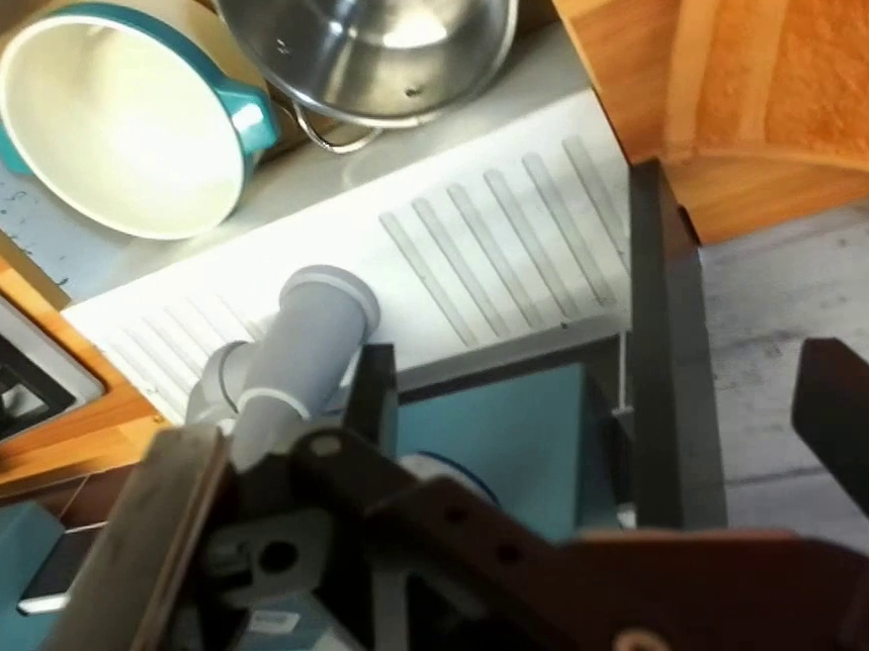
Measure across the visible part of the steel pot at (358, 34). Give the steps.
Physical span ≈ 12.3 cm
Opposite edges: (236, 38), (514, 38)
Span in pixels = 514 − 236 = 278 px
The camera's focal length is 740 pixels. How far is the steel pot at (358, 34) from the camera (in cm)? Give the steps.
Depth = focal length × physical span / span in pixels = 740 × 12.3 / 278 = 32.7 cm
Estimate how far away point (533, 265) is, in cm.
33.9
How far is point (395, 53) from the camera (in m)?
0.35
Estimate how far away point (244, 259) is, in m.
0.37
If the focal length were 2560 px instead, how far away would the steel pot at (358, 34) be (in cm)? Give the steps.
Depth = focal length × physical span / span in pixels = 2560 × 12.3 / 278 = 113.3 cm
